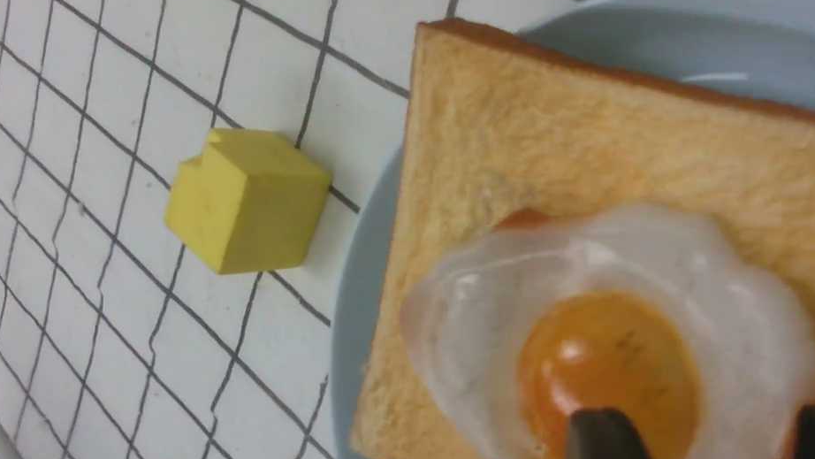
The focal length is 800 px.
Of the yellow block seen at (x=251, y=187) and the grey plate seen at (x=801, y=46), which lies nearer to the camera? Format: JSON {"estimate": "grey plate"}
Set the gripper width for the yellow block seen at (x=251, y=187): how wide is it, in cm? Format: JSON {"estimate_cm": 5}
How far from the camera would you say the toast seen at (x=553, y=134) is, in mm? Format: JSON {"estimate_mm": 173}
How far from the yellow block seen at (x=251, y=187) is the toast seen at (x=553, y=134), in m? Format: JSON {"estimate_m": 0.11}
